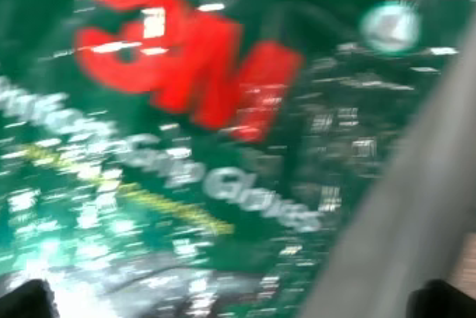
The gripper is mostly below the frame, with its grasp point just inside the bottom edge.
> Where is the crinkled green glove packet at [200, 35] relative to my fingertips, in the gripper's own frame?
left by 11 millimetres / up by 40 millimetres / forward by 69 millimetres
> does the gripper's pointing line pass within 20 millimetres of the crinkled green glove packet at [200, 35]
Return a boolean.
false
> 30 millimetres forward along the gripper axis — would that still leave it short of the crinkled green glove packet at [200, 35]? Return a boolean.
true
